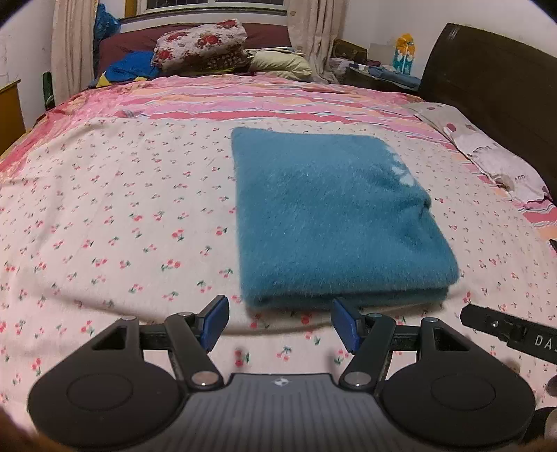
From this vantage point, how far off is the surface at (382, 182) in centimetres? No need to be exact. Digits only.
26

hey which is further back, the surface at (373, 260) or the surface at (467, 122)
surface at (467, 122)

How far is the surface at (160, 170) from where the picture was taken in centimetres? No need to be exact. Digits only.
35

Tell me if the surface at (128, 276) is beyond 9 cm from the camera.
Yes

hey which is further back, the surface at (336, 105) or the surface at (433, 87)
surface at (433, 87)

Tell me how far it is between the surface at (467, 122) and the surface at (160, 170). Measure in centimetres. No need to be exact. Digits only.
109

Calculate the distance from the surface at (373, 260) to the surface at (128, 276). Measure in centimetres. No need to be exact. Digits only.
22

